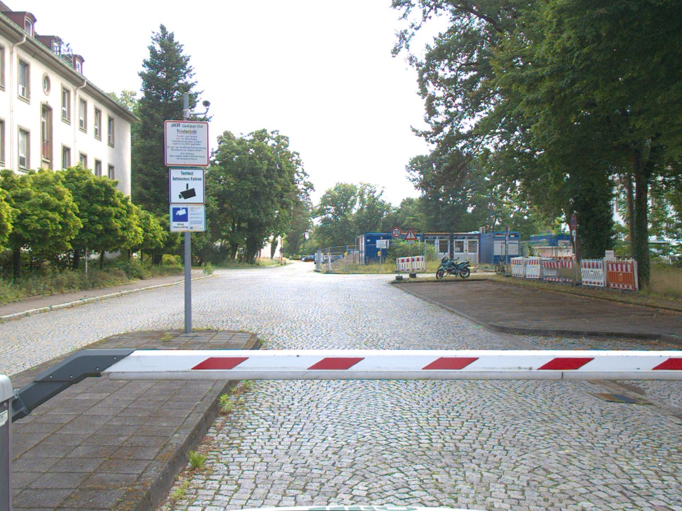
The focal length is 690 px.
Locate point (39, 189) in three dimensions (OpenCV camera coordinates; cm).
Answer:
(-1138, -237, 2571)

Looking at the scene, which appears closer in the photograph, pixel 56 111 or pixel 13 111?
pixel 13 111

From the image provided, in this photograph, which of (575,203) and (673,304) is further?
(575,203)

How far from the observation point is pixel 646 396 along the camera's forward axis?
8565 mm

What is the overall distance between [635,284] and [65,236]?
67.7 feet

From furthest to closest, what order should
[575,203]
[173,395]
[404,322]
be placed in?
[575,203] > [404,322] > [173,395]

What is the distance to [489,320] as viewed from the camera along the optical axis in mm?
17658

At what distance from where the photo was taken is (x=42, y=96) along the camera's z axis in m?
37.8

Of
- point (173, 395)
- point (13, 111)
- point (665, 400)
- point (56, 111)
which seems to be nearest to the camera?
point (173, 395)

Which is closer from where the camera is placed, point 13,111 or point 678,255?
point 13,111

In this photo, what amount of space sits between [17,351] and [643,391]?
31.0ft

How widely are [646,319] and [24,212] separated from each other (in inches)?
777

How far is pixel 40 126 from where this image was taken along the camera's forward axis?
3751 centimetres

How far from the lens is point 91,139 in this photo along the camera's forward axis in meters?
45.9

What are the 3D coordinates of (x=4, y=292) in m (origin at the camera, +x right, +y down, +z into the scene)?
(-10.68, 1.11, 21.61)

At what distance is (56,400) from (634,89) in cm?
1835

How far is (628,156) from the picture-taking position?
25531mm

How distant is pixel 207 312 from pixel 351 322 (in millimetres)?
4080

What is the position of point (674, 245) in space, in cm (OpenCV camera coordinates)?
(1955, -59, 4076)

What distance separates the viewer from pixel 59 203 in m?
25.1

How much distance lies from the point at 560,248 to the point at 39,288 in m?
37.1

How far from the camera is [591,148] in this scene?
27.1 m

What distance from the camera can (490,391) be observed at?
8.30m
